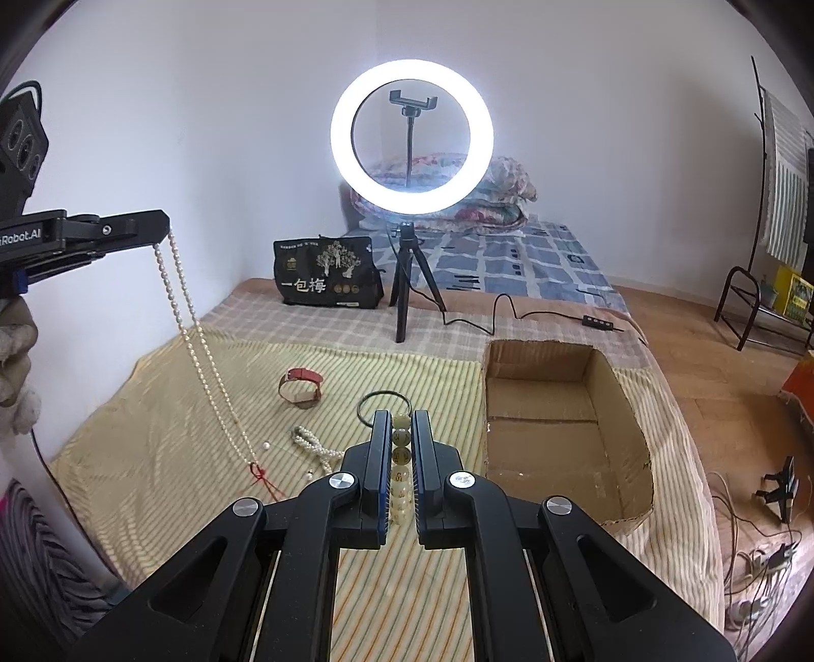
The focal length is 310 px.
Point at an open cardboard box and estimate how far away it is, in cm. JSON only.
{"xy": [550, 433], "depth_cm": 33.5}
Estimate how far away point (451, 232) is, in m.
1.18
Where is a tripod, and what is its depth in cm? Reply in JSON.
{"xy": [410, 244], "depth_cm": 51.8}
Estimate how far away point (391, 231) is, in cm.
122.5
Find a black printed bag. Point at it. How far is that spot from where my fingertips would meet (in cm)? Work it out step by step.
Where the fingertips would meet: pixel (403, 425), depth ≈ 12.9 cm
Black printed bag: pixel (326, 280), depth ≈ 62.9 cm
Ahead = object depth − fingertip depth = 62.9 − 12.9 = 50.0 cm
Right of the fingertips ≈ -15.4 cm
Down from the fingertips ≈ -15.7 cm
Straight-line distance = √(ahead² + right² + down²) = √(50.0² + (-15.4)² + (-15.7)²) = 54.6 cm
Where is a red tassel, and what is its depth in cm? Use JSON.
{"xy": [261, 472], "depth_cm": 31.3}
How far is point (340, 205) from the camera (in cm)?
121.8
